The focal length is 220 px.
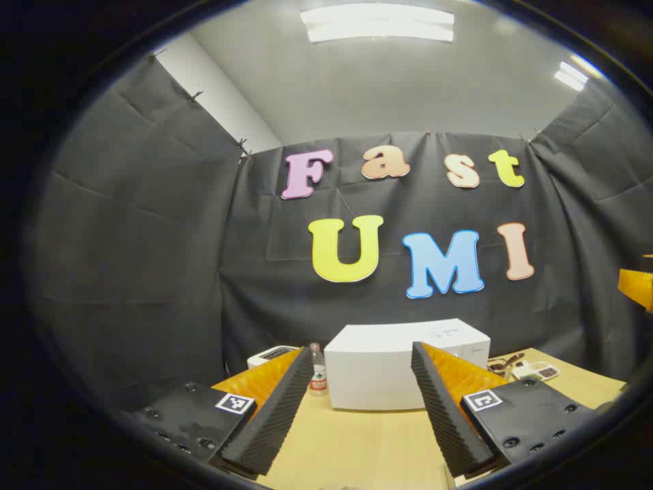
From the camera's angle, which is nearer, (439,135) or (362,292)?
(362,292)

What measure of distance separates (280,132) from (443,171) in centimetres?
242.6

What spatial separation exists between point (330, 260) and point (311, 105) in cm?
230.1

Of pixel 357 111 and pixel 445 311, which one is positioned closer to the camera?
pixel 445 311

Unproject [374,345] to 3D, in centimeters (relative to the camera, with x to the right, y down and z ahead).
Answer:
(11.8, 30.1, 50.7)

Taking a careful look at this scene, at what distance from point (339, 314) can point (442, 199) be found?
0.797 metres

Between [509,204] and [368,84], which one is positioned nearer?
[509,204]

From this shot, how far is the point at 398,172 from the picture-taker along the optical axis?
1051 mm

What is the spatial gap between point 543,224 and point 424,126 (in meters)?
2.042

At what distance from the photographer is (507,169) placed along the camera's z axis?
89.8cm

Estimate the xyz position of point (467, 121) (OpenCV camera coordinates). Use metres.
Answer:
(1.586, -1.709, 1.773)

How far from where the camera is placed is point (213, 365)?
801 mm

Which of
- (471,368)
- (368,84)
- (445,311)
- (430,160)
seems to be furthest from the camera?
(368,84)

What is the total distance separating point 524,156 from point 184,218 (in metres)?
2.081

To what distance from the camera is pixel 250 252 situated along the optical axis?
1.058 metres

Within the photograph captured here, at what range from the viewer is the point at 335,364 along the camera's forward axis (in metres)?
0.485

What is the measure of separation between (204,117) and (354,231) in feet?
4.028

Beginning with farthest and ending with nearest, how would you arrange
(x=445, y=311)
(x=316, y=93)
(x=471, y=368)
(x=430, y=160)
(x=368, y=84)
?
(x=316, y=93) > (x=368, y=84) > (x=430, y=160) > (x=445, y=311) > (x=471, y=368)

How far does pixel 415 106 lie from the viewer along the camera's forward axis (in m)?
1.833

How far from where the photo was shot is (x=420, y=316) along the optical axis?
81.0 centimetres

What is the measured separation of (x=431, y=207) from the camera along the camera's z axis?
947mm

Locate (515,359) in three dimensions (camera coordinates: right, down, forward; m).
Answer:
(0.492, 0.359, 0.336)

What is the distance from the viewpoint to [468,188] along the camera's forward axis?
930mm
